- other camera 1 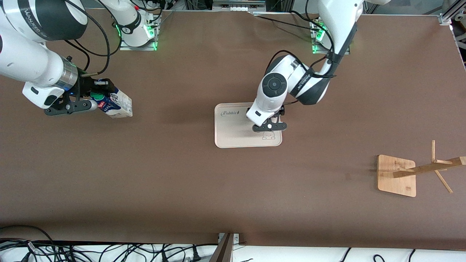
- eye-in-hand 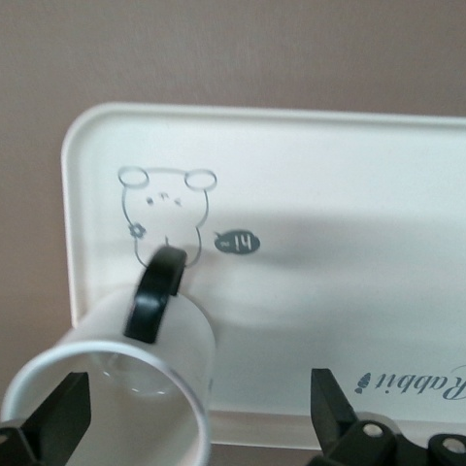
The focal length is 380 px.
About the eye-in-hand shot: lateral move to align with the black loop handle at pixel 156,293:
left 2.2 cm
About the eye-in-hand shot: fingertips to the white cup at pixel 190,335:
4.0 cm
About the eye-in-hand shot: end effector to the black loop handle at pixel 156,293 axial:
1.1 cm
